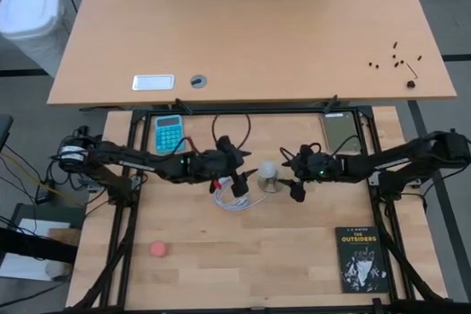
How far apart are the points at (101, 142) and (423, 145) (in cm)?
78.2
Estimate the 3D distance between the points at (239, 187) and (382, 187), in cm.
46.3
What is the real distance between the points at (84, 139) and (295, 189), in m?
0.599
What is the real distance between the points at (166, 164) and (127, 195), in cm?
25.8
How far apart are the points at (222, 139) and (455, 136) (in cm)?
60.7
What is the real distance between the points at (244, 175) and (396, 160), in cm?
41.1
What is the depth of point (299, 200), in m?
0.912
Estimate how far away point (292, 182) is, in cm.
92.5
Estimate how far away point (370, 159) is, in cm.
79.2
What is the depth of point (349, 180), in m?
0.819
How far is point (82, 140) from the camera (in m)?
0.703
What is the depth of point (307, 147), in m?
0.952
